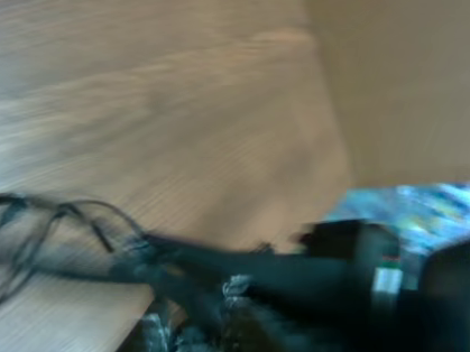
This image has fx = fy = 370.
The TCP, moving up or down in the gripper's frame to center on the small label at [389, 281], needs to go 29 millimetres down.
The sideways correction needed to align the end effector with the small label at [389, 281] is 75 millimetres right.
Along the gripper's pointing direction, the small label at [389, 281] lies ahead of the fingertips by 42 millimetres.
